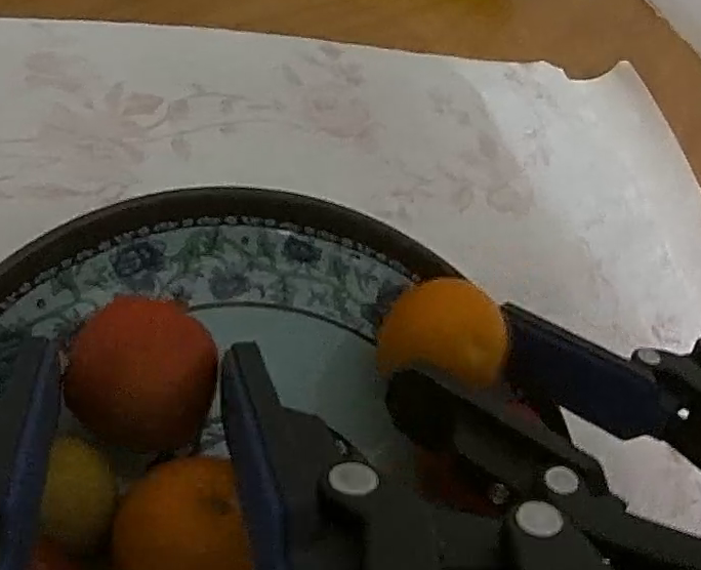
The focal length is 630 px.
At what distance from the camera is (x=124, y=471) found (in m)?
0.122

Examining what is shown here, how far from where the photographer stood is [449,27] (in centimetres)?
29.9

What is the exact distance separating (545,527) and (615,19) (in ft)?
1.478

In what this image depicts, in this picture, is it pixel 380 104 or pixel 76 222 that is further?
pixel 380 104

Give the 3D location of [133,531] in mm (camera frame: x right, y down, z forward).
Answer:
(-35, 45, 101)

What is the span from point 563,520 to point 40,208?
0.145 metres

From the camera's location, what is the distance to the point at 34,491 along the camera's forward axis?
0.261 ft

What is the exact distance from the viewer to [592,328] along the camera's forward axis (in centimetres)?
22.7

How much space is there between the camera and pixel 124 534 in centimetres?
10.2

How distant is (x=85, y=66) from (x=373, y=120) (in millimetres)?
106

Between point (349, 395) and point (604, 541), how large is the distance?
81mm

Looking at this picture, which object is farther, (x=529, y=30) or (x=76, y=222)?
(x=529, y=30)

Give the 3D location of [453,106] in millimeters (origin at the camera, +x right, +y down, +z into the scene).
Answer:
(46, -71, 254)

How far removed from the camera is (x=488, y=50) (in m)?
0.303

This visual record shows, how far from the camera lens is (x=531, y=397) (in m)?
0.166

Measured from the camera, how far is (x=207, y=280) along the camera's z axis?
15.6cm

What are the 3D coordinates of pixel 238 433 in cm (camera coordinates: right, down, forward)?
(-1.8, 2.5, 10.3)

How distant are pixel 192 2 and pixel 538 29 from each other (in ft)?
0.718

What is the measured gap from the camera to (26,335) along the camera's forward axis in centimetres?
12.5

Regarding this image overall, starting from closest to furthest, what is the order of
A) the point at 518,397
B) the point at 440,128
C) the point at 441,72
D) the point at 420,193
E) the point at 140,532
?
the point at 140,532, the point at 518,397, the point at 420,193, the point at 440,128, the point at 441,72

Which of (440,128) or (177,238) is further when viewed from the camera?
(440,128)

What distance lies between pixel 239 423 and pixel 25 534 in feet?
0.133

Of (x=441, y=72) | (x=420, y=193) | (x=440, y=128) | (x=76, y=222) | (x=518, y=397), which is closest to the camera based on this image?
(x=76, y=222)
